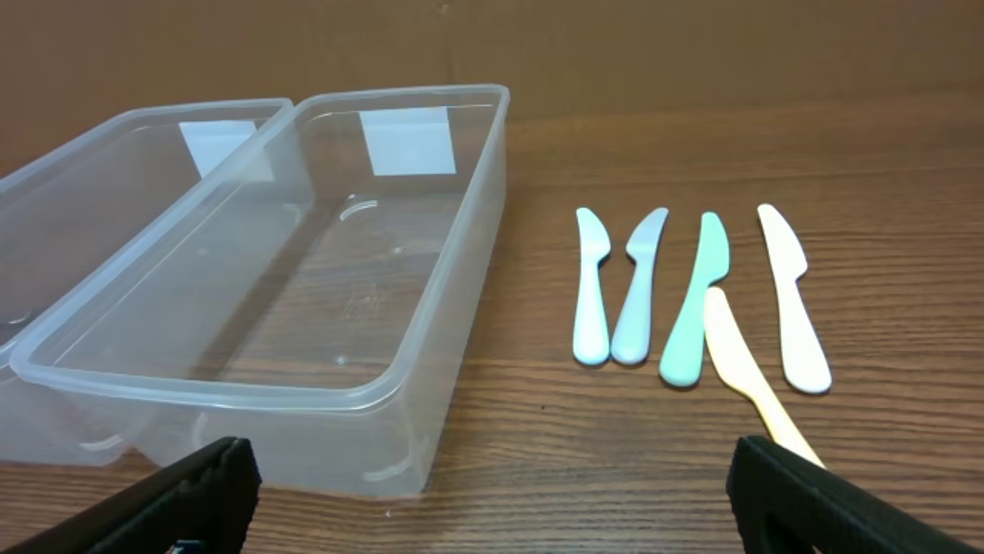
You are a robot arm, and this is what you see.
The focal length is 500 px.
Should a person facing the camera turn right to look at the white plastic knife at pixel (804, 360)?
no
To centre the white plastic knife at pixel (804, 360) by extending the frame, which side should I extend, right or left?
right
